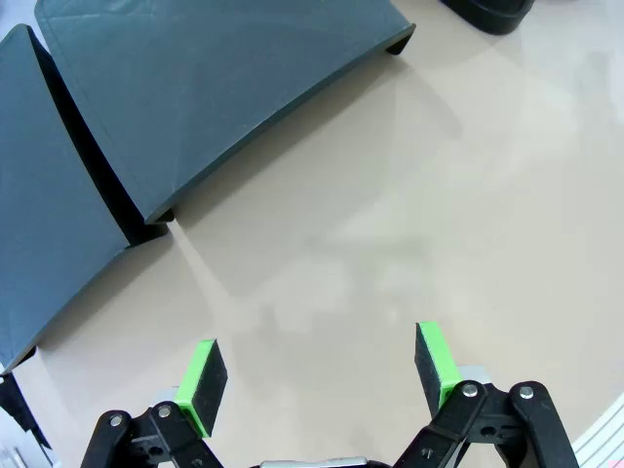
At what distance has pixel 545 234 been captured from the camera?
22.4cm

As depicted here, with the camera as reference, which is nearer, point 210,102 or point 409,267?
point 210,102

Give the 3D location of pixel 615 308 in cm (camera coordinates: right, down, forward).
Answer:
(24.5, 5.6, 20.6)

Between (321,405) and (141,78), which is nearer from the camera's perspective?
(141,78)

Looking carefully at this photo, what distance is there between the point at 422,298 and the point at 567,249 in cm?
12.3

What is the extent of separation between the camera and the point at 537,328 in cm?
21.8

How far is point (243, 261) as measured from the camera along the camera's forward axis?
258 millimetres

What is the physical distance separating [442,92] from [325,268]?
0.163 metres

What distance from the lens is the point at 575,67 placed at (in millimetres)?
227

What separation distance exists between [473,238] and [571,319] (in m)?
0.106

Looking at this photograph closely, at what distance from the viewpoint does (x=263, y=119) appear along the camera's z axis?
0.197 metres

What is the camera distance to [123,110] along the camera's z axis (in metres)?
0.200

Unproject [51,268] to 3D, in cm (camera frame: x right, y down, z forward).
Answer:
(-18.9, 2.1, 20.6)

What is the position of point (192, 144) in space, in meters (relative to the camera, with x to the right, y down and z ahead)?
(-0.073, -0.057, 0.200)

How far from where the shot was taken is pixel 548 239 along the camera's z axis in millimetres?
223

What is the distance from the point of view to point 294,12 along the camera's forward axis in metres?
0.191

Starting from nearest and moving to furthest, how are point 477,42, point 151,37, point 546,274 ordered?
point 151,37
point 546,274
point 477,42

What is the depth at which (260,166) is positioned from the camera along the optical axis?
0.262m

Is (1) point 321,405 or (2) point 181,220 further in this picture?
(2) point 181,220

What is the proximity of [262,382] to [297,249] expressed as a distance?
0.103 m

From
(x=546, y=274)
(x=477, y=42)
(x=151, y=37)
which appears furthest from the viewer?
(x=477, y=42)

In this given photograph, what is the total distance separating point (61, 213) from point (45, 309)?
76 millimetres

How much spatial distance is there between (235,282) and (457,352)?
16.9cm
